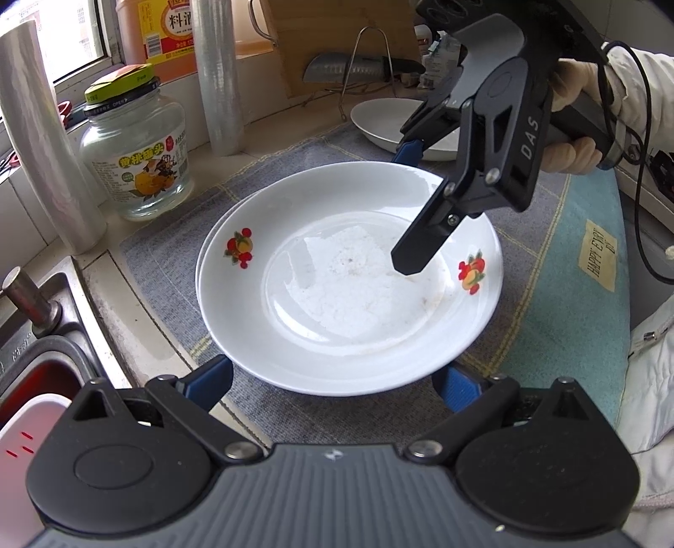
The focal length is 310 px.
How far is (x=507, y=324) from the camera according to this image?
208mm

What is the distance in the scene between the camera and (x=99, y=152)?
8.06 inches

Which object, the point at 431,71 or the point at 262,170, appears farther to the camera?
the point at 431,71

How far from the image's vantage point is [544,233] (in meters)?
0.279

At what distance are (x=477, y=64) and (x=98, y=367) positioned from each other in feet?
1.079

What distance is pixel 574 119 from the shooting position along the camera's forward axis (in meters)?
0.136

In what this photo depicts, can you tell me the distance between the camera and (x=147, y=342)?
19.5 centimetres

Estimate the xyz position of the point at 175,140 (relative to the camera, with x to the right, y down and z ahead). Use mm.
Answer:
(-152, -138, 252)

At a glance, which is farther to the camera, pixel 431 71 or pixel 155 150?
pixel 431 71

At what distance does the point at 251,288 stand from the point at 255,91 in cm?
36.5

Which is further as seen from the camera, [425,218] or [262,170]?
[262,170]

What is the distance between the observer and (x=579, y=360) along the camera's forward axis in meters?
0.185

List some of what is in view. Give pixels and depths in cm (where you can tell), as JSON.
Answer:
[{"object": "wire rack", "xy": [358, 68]}, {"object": "grey mat", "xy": [169, 249], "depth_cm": 25.0}, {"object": "glass jar", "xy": [139, 156]}]

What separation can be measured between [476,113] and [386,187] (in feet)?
0.325

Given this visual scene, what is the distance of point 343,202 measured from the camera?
22.7 cm

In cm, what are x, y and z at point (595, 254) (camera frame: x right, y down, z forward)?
(29.7, -3.2, 26.3)

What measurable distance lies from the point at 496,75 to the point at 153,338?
0.271 m

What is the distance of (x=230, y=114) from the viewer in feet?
1.080
